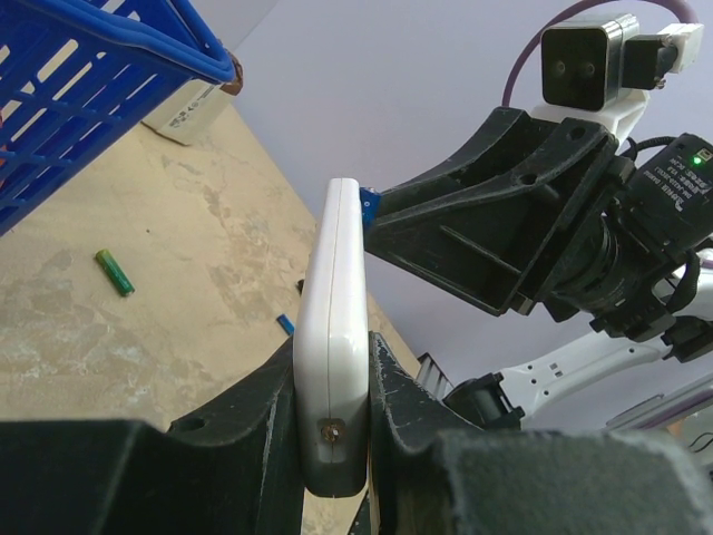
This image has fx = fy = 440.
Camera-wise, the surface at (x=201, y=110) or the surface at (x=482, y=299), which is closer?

the surface at (x=482, y=299)

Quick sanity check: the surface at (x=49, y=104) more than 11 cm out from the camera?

yep

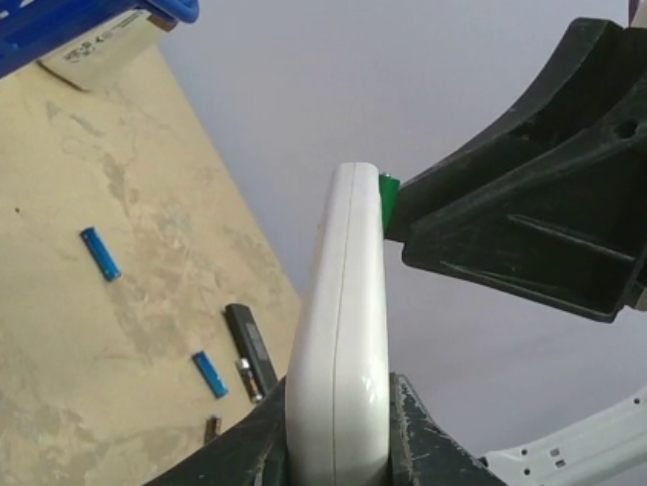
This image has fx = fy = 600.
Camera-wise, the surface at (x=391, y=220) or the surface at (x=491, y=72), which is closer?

the surface at (x=391, y=220)

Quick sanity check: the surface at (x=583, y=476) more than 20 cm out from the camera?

yep

